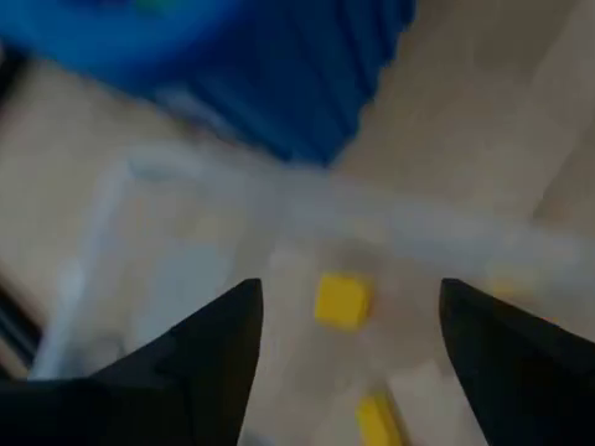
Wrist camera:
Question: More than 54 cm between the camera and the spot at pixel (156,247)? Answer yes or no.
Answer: No.

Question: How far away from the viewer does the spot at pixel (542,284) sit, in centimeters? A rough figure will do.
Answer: 24 cm.

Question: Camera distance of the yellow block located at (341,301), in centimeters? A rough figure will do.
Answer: 27 cm.

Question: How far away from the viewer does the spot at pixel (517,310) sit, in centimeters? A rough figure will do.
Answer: 8 cm.

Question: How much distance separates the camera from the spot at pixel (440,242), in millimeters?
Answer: 266 mm.

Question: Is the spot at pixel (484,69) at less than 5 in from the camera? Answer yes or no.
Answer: No.

